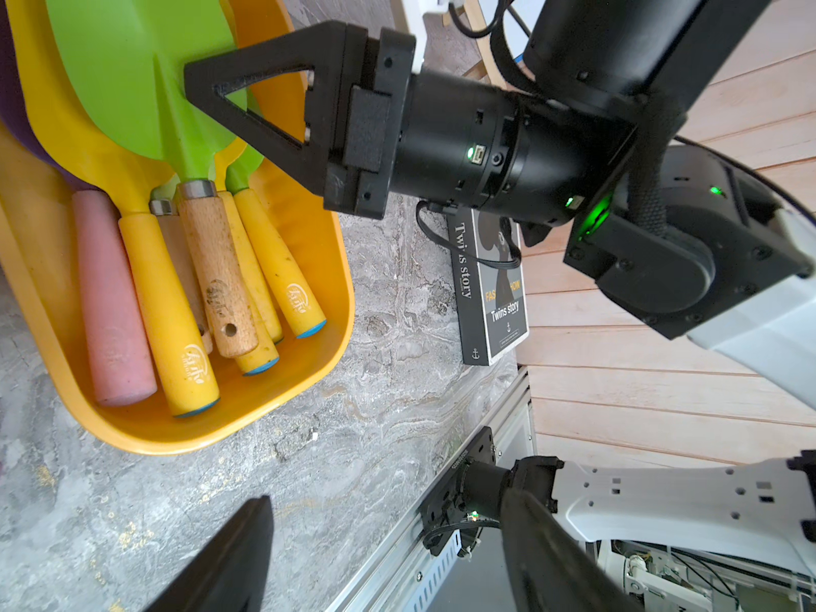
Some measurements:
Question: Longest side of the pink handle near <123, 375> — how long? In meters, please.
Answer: 0.099

